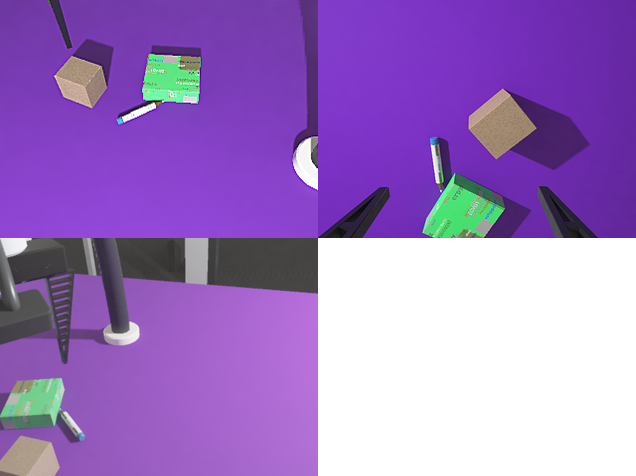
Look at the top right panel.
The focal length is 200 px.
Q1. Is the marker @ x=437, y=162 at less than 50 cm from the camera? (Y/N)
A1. Y.

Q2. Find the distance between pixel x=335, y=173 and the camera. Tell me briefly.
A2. Approximately 33.0 cm.

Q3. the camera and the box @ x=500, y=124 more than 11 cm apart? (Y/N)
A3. Y.

